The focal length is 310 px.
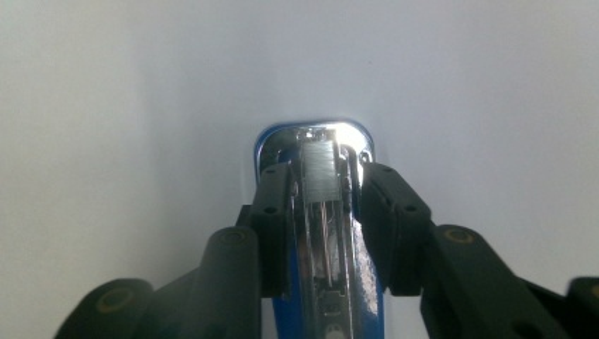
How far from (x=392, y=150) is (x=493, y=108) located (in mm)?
56

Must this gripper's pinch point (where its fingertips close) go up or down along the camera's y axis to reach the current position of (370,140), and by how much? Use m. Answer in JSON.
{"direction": "up", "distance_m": 0.021}

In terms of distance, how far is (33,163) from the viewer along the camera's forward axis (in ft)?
0.498

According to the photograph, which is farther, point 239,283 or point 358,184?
point 358,184

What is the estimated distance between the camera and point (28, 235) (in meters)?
0.152

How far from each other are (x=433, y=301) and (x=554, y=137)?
14.1cm

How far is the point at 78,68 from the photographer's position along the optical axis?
15.2 centimetres

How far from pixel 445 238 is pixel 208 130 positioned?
4.74 inches

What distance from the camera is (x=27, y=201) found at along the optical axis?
0.152 m

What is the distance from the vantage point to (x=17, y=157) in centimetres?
15.2

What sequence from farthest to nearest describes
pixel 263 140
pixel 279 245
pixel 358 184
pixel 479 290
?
pixel 263 140, pixel 358 184, pixel 279 245, pixel 479 290

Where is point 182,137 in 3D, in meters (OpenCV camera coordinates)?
(-0.058, -0.016, 0.153)

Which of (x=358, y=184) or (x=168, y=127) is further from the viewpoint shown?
(x=168, y=127)

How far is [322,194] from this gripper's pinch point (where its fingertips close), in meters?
0.003

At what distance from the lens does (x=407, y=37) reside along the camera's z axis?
0.154m

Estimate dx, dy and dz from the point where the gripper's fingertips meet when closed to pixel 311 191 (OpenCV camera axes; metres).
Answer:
(-0.004, 0.002, 0.002)

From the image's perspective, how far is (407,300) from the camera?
6.06 inches

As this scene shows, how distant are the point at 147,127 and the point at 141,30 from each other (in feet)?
0.161

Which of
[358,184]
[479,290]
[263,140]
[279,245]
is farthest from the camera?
[263,140]

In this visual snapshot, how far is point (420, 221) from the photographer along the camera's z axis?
7.2 cm

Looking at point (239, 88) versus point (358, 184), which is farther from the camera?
point (239, 88)

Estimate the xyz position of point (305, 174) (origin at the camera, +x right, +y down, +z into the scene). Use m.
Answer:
(0.002, 0.002, 0.110)

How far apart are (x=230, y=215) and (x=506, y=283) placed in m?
0.122

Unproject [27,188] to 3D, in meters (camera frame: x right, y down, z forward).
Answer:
(-0.135, 0.010, 0.152)

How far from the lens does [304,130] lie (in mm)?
138

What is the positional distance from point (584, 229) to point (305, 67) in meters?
0.163

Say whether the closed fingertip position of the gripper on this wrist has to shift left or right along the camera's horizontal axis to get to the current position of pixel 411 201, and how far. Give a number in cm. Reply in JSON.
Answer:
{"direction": "right", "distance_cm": 2.0}
